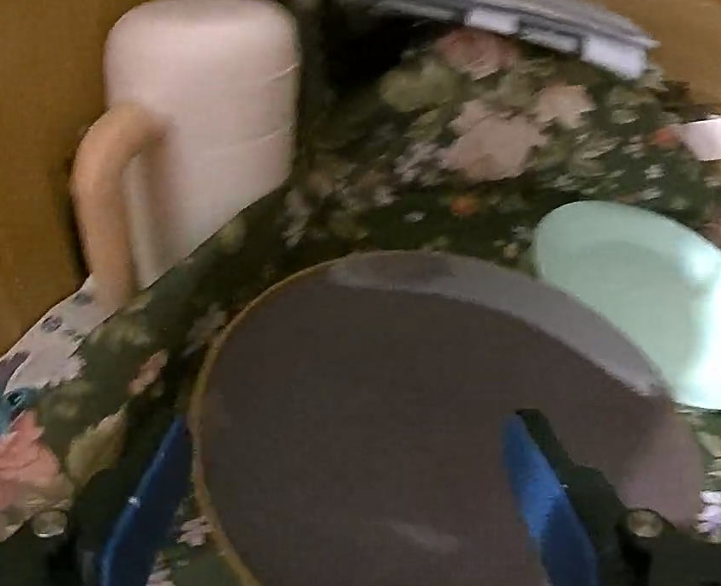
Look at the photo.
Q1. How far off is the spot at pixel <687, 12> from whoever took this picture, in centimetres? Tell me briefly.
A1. 34 cm or so.

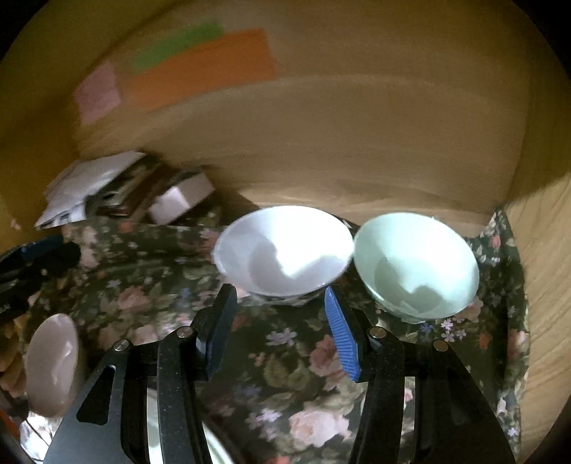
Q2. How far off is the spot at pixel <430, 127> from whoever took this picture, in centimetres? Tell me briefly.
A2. 17 cm or so.

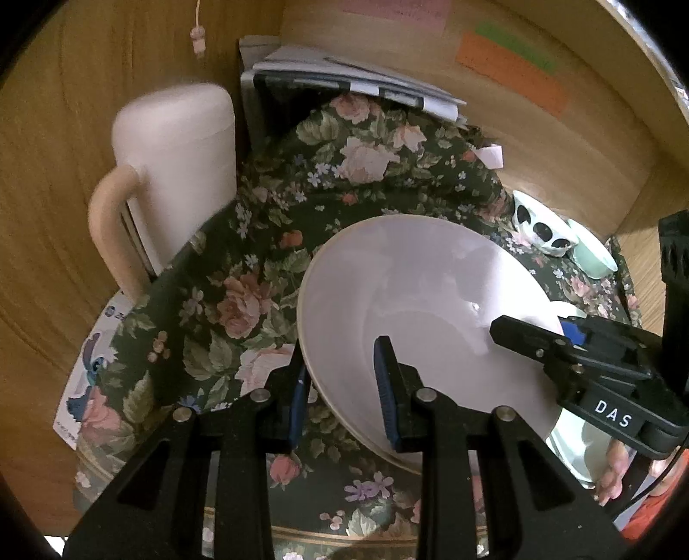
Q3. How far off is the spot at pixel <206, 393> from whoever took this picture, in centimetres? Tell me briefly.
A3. 15 cm or so.

